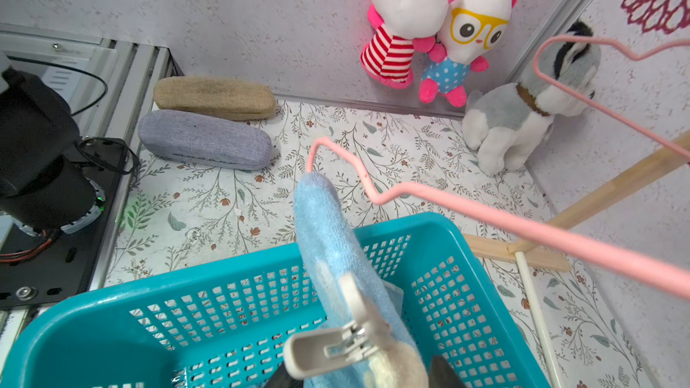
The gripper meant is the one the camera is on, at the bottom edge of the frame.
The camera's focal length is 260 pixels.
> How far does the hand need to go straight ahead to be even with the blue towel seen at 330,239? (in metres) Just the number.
0.062
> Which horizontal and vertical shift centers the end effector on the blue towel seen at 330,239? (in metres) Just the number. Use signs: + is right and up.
-0.020, +0.017
